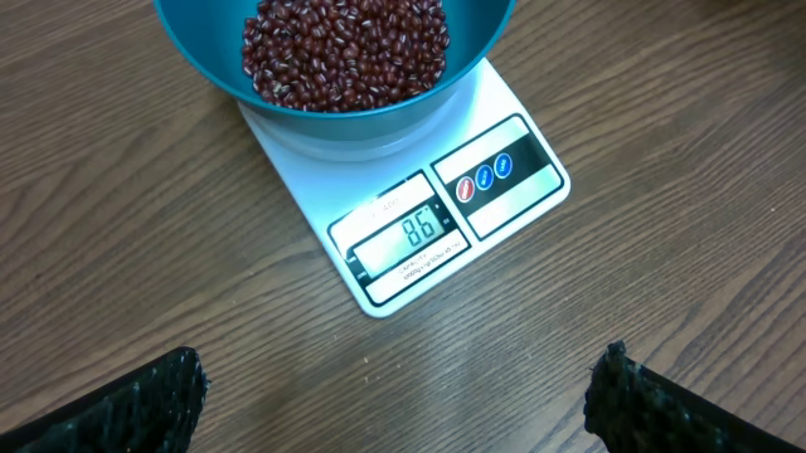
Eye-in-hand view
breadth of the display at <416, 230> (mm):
21
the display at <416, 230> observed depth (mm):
241
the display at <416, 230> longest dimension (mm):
51
